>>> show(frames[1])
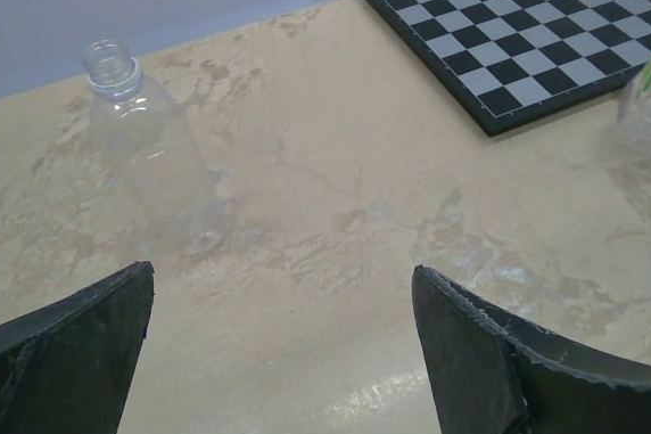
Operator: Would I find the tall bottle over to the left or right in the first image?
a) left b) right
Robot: a
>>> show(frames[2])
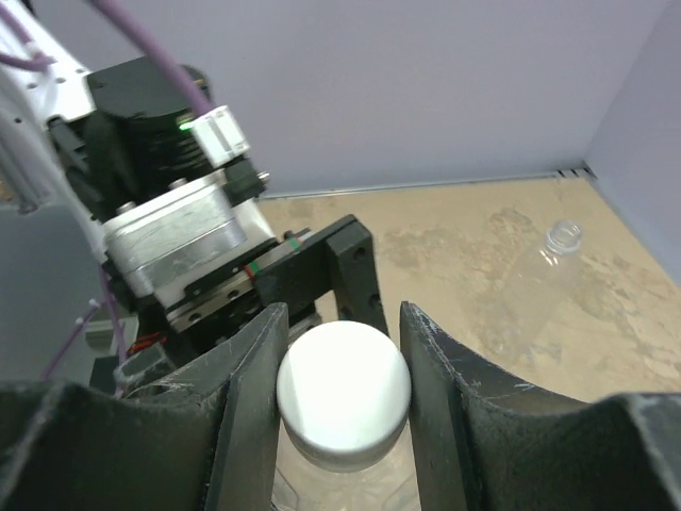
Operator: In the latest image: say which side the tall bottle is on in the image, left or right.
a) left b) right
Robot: b
